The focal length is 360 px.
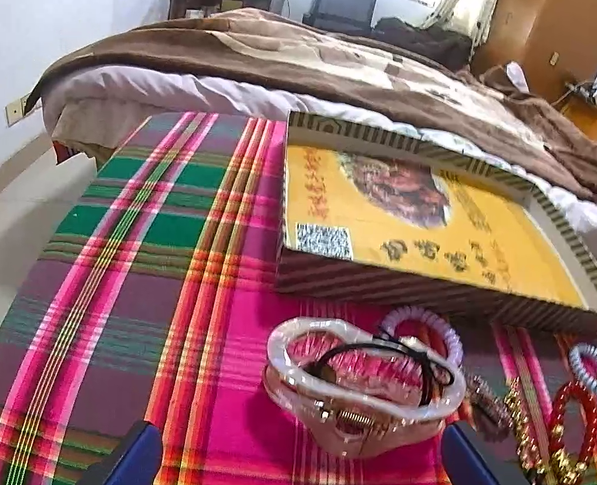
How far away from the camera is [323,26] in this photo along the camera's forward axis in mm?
2345

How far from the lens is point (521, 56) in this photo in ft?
5.488

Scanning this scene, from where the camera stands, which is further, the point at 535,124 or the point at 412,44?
the point at 412,44

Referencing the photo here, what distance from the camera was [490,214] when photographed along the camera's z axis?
0.353 m

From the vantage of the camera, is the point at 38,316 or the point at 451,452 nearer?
the point at 451,452

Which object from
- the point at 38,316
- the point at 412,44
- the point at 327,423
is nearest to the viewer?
the point at 327,423

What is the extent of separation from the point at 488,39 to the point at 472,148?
7.262ft

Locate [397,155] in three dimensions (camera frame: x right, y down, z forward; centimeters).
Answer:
(11.0, -10.2, 39.3)

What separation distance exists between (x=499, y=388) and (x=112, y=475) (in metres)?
0.214

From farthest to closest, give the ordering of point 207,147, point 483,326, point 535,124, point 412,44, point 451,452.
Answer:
point 412,44
point 535,124
point 207,147
point 483,326
point 451,452

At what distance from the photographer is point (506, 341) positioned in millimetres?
219

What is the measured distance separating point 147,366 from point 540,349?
267mm

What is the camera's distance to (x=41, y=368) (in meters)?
0.141

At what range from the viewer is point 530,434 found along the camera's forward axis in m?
0.162

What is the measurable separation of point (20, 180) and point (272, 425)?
152.1cm

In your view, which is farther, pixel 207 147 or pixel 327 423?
pixel 207 147

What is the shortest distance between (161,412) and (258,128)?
32.7cm

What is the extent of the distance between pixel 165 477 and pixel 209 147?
0.962 ft

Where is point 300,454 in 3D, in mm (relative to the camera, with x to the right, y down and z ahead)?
(1, 92, 138)

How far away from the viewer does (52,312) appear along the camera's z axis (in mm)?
167

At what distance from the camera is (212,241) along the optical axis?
23.5cm

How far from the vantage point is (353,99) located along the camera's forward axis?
70.4 cm

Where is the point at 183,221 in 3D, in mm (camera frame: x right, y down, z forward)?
(-80, -17, 246)
